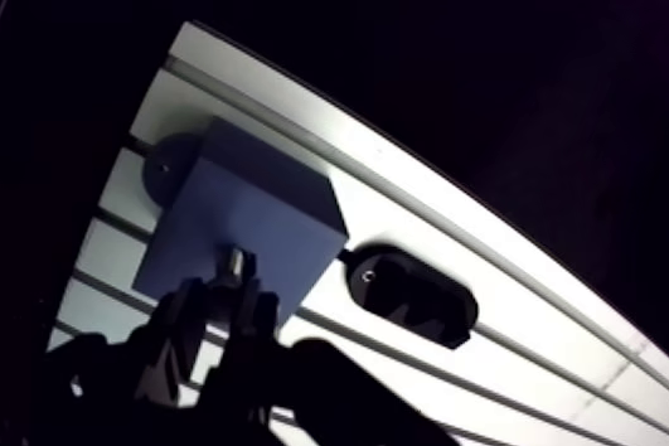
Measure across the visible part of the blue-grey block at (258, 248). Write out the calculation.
Physical size ≈ 7.4 cm
Endpoints: (174, 202), (317, 280)
Size in pixels = √((317 - 174)² + (280 - 202)²) = 163 px
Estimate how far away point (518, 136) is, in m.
1.238
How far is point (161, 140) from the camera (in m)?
0.249
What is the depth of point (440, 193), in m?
0.283
